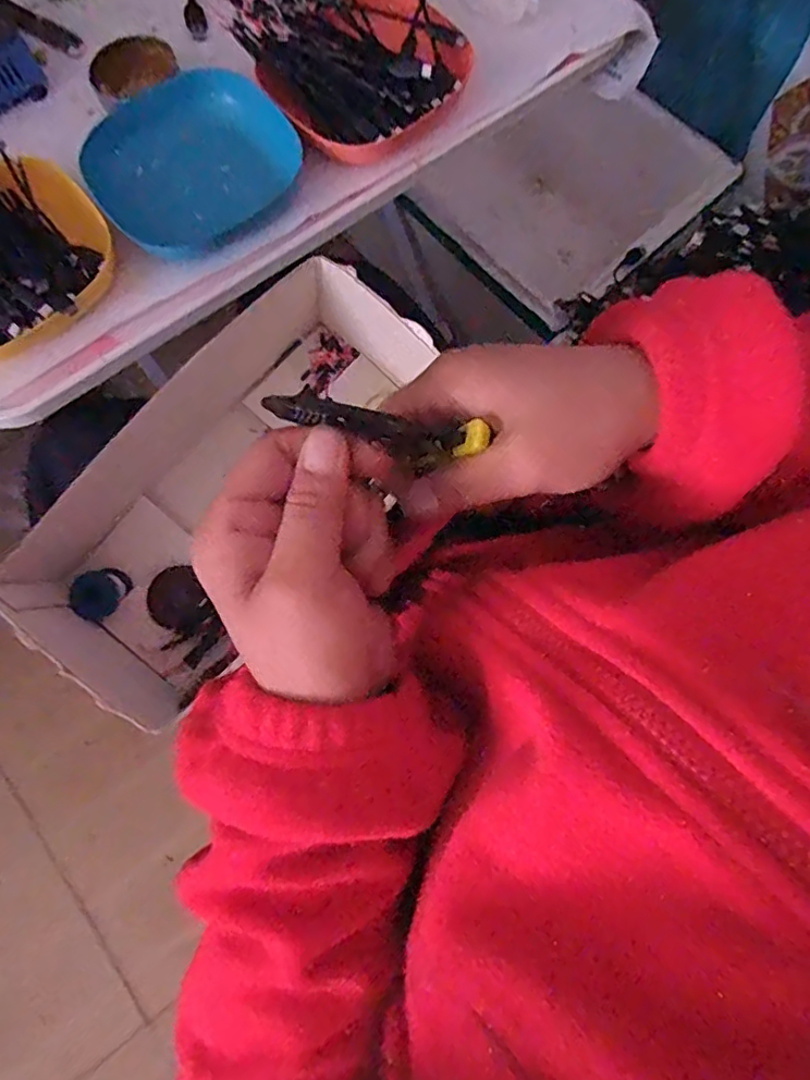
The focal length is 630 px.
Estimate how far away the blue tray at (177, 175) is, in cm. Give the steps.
Edge pixels: (105, 214), (281, 111)
True size ≈ 14.8 cm
Size in pixels = √((281 - 105)² + (214 - 111)²) = 204 px
Depth = focal length × true size / size in pixels = 630 × 14.8 / 204 = 45.7 cm
